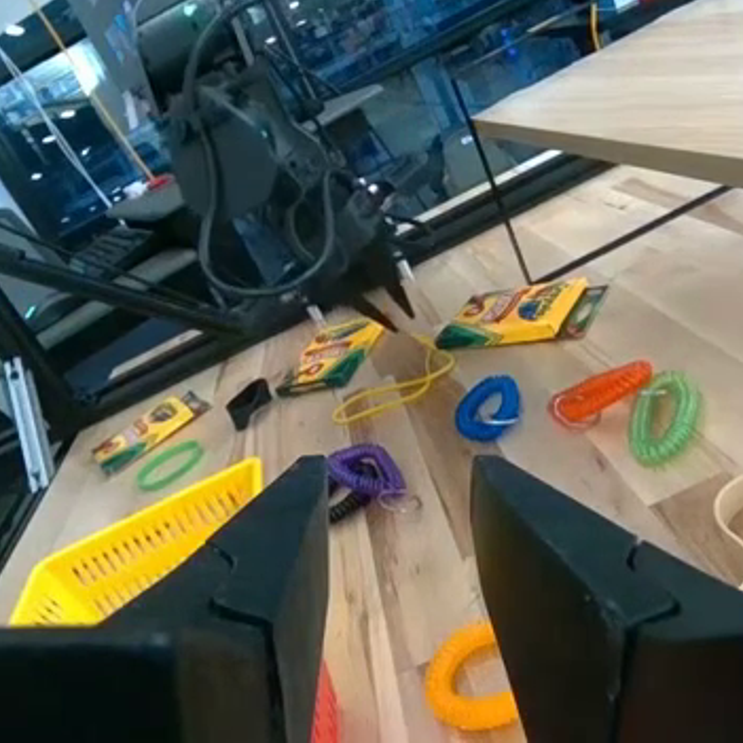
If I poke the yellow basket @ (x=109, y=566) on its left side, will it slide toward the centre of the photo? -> yes
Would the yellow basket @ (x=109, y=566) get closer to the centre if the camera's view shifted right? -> no
